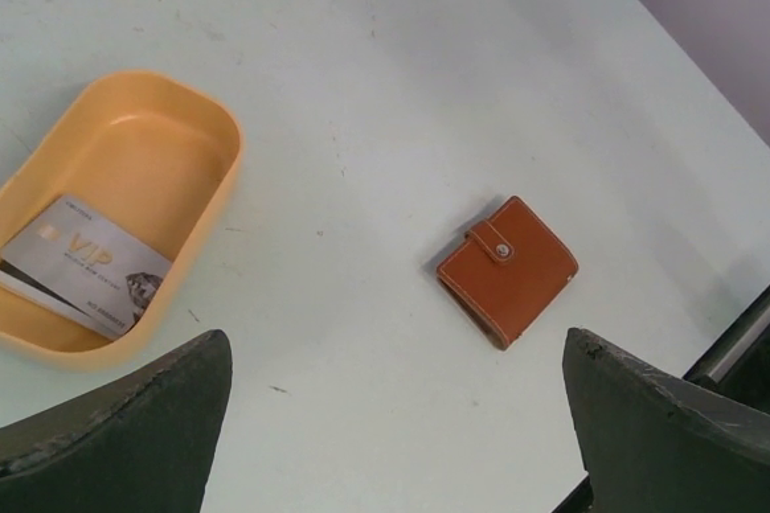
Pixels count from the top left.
* **the yellow tray near (x=140, y=150) L-R distance from jaws (cm):** 18 left
* **TCP to the yellow tray near (x=140, y=150) along tool axis (cm):** 23
* **the card holder near (x=510, y=266) lateral side relative to the gripper:** right
* **forward reach from the fingertips to the card holder near (x=510, y=266) (cm):** 20
